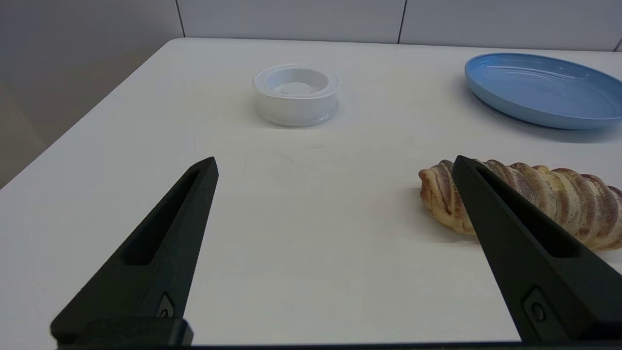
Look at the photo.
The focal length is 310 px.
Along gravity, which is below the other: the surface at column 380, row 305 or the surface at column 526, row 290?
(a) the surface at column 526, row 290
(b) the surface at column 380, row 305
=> (b) the surface at column 380, row 305
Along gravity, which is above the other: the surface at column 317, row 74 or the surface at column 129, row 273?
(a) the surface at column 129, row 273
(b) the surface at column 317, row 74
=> (a) the surface at column 129, row 273
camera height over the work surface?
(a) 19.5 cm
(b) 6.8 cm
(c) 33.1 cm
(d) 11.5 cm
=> (a) 19.5 cm
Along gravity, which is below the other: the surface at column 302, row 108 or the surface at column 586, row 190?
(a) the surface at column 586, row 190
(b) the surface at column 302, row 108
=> (b) the surface at column 302, row 108
